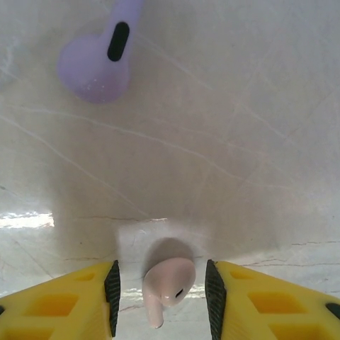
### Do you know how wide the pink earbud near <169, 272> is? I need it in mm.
15

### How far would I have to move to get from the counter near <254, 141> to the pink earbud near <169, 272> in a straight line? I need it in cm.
5.0

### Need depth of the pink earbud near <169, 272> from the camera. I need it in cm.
9.2

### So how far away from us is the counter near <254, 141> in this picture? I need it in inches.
3.2

